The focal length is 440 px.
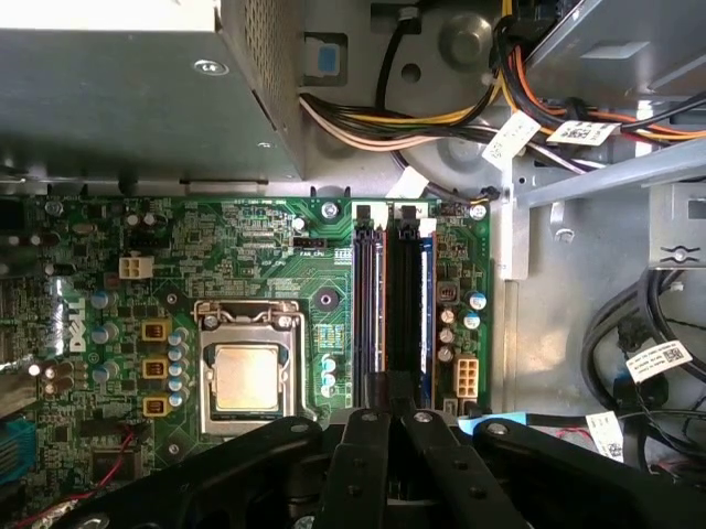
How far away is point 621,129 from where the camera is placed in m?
0.209

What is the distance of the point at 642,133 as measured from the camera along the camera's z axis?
21.7 centimetres

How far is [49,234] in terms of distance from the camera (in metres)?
0.209

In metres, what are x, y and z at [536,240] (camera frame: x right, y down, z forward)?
(0.098, -0.016, 0.233)

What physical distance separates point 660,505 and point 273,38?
0.450 feet

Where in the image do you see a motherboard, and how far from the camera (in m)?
(255, 236), 0.212 m

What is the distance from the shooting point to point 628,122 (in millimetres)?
204

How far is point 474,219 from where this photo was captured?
8.47 inches

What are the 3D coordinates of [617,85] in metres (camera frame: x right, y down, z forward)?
(0.114, -0.080, 0.187)

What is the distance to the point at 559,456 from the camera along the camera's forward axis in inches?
3.78

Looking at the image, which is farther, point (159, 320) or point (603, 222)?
point (603, 222)

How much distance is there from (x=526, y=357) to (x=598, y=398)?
41 mm

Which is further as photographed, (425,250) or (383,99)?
(383,99)

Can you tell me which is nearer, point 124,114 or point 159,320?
point 124,114

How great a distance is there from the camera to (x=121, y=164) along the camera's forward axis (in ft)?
0.589

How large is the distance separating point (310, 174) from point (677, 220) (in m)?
0.162

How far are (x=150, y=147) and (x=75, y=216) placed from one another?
91 millimetres

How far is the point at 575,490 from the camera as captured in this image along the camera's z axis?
0.299 feet
